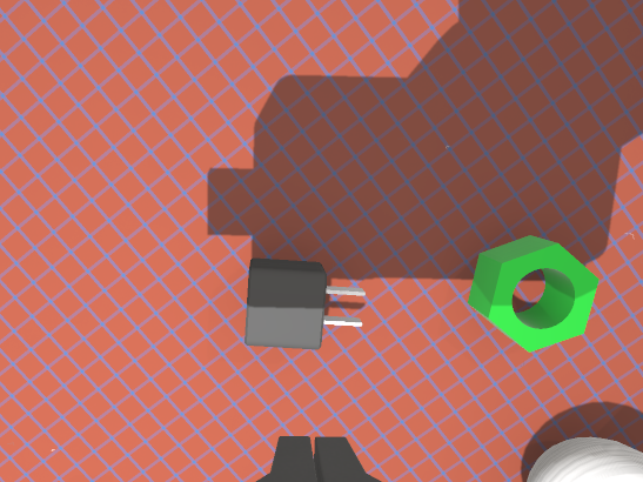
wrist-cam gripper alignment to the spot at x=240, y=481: Left by 2 centimeters and down by 8 centimeters.
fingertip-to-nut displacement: Right by 11 centimeters, up by 1 centimeter and forward by 10 centimeters.
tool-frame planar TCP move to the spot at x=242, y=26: Left by 2 centimeters and up by 12 centimeters.
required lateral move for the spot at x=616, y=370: Right.
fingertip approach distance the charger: 8 centimeters.
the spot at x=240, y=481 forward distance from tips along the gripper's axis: 11 centimeters.
